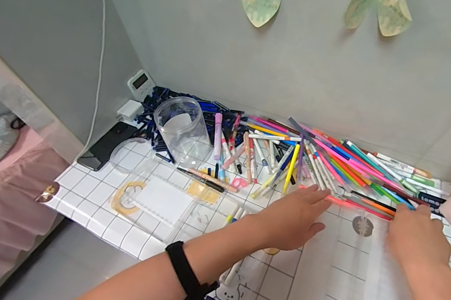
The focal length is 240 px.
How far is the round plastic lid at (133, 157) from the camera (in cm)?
61.3
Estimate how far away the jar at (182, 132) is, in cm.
56.2
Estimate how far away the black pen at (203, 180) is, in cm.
55.9
